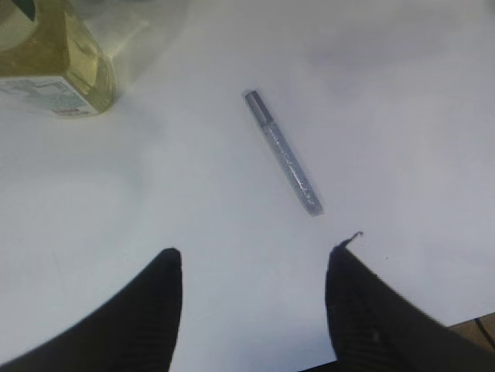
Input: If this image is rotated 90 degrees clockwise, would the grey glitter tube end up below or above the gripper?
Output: below
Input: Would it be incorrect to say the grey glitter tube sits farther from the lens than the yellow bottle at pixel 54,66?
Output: no
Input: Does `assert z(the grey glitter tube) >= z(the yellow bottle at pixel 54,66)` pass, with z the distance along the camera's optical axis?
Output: yes
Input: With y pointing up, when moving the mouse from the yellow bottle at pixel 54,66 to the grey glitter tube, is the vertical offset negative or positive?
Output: negative
